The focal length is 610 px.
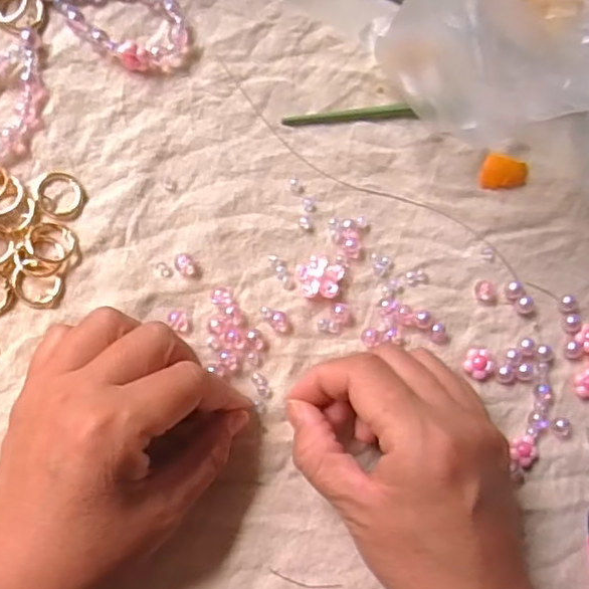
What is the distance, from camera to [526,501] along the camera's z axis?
0.313 metres

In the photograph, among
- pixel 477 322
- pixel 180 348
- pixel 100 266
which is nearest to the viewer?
pixel 180 348

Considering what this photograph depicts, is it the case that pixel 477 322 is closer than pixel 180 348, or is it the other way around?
pixel 180 348

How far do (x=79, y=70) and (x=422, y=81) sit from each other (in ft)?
0.568

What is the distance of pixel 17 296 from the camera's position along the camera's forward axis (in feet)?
0.940

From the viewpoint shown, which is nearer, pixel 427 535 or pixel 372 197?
pixel 427 535

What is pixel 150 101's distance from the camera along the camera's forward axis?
0.321 metres

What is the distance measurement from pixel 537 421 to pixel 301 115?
0.202 m

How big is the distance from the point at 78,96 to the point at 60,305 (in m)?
0.103

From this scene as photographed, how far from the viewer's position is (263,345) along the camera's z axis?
0.305 m

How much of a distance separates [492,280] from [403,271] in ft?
0.163

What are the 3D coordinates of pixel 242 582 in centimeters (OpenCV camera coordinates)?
(-2.5, 14.0, 27.6)

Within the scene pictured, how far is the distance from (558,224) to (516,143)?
50 mm

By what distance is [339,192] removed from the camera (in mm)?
330

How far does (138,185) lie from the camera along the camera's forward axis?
308 millimetres

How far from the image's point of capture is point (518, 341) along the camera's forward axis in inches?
13.05

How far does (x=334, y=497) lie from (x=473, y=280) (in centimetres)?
14.4

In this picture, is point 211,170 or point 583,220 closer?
point 211,170

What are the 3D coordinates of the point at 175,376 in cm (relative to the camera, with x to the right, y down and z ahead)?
(-4.9, 3.5, 24.4)

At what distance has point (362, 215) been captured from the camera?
0.329 metres

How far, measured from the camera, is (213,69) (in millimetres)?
331

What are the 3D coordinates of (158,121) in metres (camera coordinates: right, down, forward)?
(-0.069, -0.084, 0.319)

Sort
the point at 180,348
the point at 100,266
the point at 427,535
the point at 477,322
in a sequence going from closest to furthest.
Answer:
the point at 427,535 → the point at 180,348 → the point at 100,266 → the point at 477,322
